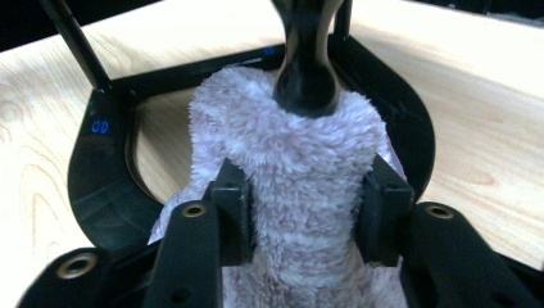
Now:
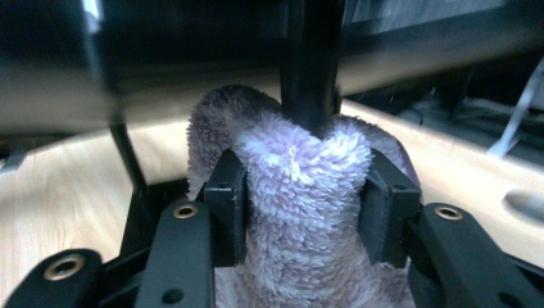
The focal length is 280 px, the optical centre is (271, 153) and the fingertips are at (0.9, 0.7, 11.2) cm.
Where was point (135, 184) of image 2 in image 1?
[93, 78]
